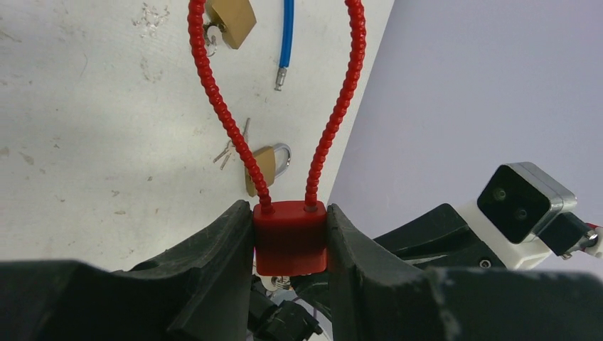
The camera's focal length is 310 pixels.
> camera to pixel (x=582, y=155) distance pls
0.564 m.
> Tell me if pixel (x=236, y=171) is beyond 0.8 m from the camera.
No.
> pixel (x=70, y=111) or pixel (x=460, y=98) nearer to camera
Pixel (x=70, y=111) is nearer.
> distance from camera to pixel (x=219, y=46)?
0.345 m.
> Let me know the depth of pixel (x=418, y=127).
Around 0.706 m.
> Has pixel (x=493, y=22) got more than 1.3 m of space between it and the camera?
No.
> Distance, pixel (x=70, y=111) to pixel (x=493, y=22)?
Roughly 0.755 m.
